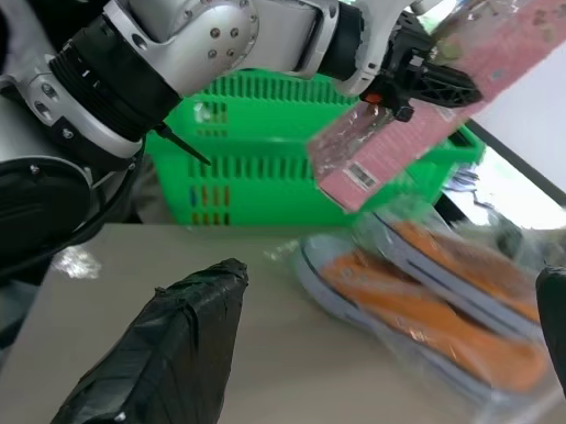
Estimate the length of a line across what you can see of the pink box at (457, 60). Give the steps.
True size ~ 6.4 cm
Edge pixels: (435, 33), (491, 102)
Size in the image = sqrt((491 - 435)**2 + (102 - 33)**2) = 89 px
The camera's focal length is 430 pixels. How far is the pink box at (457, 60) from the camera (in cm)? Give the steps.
Depth = focal length * true size / size in the image = 430 * 6.4 / 89 = 30.9 cm
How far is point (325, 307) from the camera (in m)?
0.410
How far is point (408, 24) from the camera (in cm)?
28.1
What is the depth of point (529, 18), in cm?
28.4
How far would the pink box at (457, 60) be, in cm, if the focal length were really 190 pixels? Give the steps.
Depth = focal length * true size / size in the image = 190 * 6.4 / 89 = 13.7 cm
